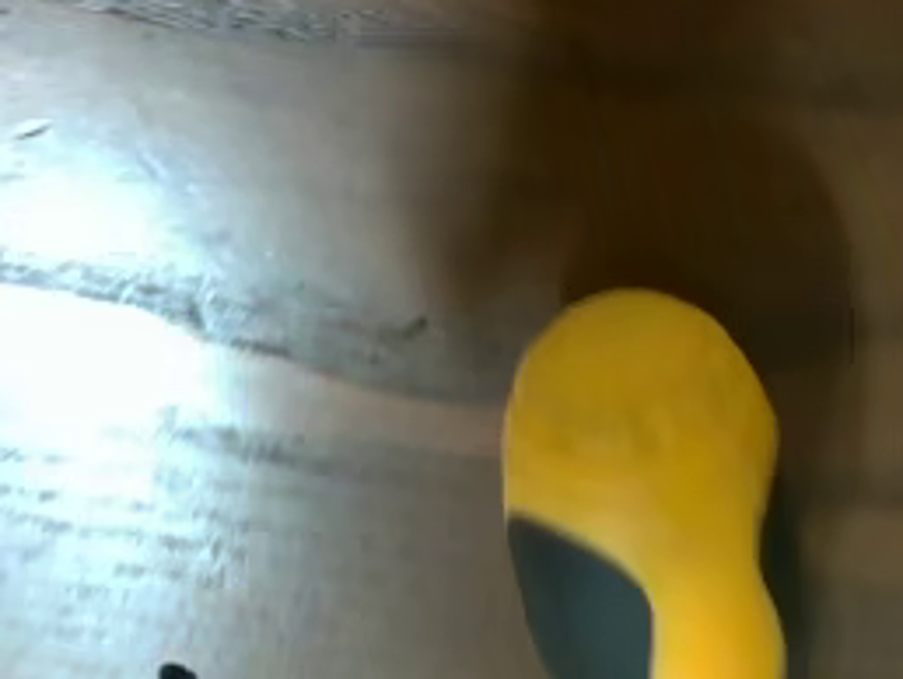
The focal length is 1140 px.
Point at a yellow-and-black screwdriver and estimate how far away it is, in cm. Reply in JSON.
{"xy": [642, 432], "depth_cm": 9.8}
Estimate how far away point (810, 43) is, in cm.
10.6
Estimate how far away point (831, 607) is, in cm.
14.8
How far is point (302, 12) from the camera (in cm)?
10.3
